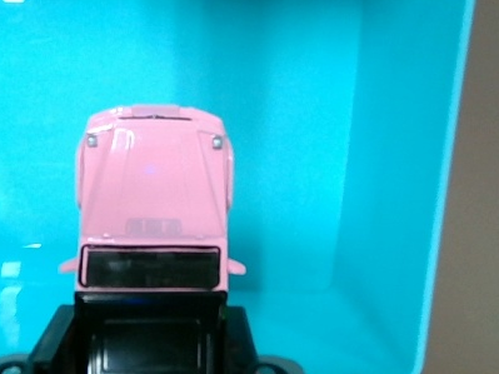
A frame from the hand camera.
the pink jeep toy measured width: 50 millimeters.
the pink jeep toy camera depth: 160 millimeters.
